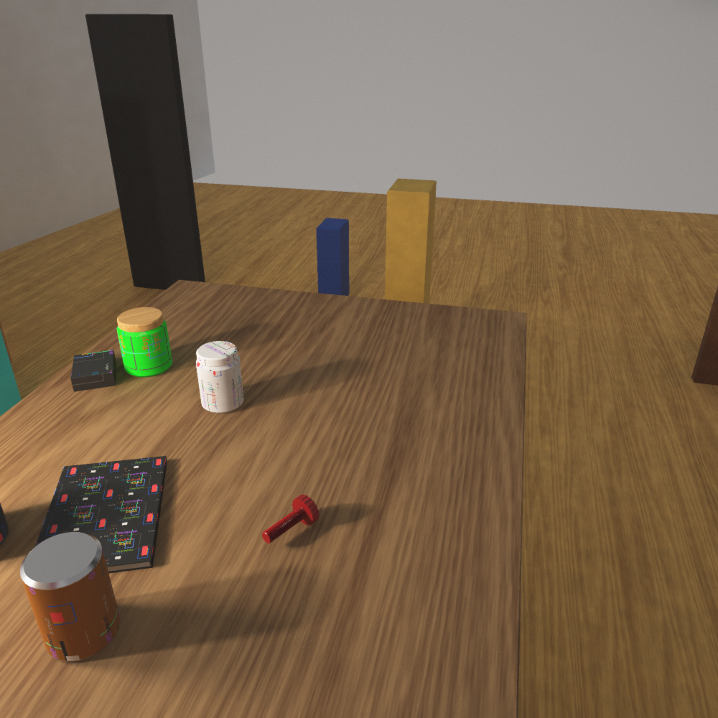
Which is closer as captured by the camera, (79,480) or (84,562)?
(84,562)

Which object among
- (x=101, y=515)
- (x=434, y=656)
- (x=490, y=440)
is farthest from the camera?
(x=490, y=440)

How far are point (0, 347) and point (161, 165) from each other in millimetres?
1343

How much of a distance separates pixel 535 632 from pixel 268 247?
119.19 inches

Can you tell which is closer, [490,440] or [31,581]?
[31,581]

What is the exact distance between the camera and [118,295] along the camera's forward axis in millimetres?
3375

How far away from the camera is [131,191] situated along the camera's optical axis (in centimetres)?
321.1

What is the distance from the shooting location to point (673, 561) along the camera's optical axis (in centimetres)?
175.2

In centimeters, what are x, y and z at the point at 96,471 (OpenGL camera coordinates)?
(-36.6, -15.7, -89.3)

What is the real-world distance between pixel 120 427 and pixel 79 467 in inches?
4.60

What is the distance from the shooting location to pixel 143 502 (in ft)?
2.746

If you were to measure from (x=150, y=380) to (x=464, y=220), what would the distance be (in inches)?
148.11

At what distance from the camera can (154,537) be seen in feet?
2.568

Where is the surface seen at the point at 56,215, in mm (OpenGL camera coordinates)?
(-2040, 966, -4321)

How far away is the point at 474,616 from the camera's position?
694 mm

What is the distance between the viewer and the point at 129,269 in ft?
12.173

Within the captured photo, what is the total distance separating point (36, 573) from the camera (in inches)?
23.76
